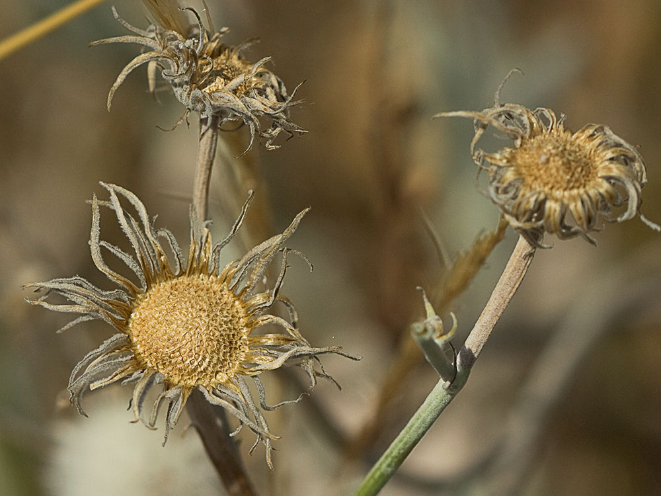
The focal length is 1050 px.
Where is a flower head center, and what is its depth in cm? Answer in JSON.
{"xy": [190, 330], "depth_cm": 11.3}
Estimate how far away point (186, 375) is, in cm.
11.1
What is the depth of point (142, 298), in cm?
11.5
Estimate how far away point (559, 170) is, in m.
0.103
